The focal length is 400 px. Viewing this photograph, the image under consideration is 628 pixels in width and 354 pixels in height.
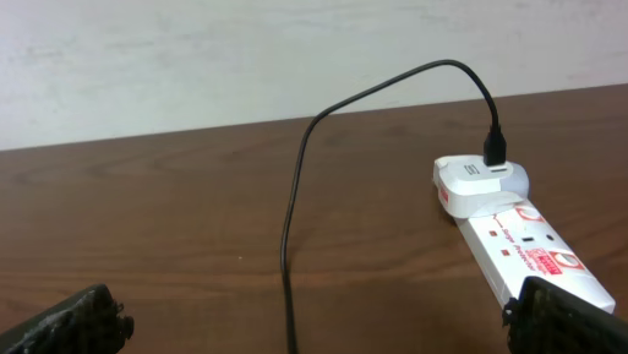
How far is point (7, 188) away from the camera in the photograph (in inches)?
21.76

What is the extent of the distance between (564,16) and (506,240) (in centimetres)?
42.9

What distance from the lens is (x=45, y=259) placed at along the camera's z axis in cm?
40.2

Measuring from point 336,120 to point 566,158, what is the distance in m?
0.299

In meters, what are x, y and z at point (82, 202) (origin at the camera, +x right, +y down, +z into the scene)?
(-0.289, 0.032, 0.488)

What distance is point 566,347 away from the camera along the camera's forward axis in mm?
75

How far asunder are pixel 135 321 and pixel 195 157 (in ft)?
0.912

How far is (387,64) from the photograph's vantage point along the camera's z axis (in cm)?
59.2

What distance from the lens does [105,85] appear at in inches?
23.27

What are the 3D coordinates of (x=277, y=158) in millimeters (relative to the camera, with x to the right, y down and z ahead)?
(-48, -24, 519)

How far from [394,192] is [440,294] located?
139 millimetres

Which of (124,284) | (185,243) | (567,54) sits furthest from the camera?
(567,54)

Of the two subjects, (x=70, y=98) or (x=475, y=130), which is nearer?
(x=475, y=130)

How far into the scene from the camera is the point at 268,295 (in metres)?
0.324

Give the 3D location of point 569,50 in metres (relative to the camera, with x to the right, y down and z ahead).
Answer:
(0.378, -0.187, 0.588)

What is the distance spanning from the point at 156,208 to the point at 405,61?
0.403 meters

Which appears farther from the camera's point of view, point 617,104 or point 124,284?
point 617,104

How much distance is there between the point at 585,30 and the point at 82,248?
2.346 ft

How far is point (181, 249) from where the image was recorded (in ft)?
1.275

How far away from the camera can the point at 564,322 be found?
7.6 centimetres

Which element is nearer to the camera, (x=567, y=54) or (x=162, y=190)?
(x=162, y=190)

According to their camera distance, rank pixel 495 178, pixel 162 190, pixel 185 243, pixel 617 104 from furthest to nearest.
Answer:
1. pixel 617 104
2. pixel 162 190
3. pixel 185 243
4. pixel 495 178

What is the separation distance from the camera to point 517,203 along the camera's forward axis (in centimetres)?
34.3
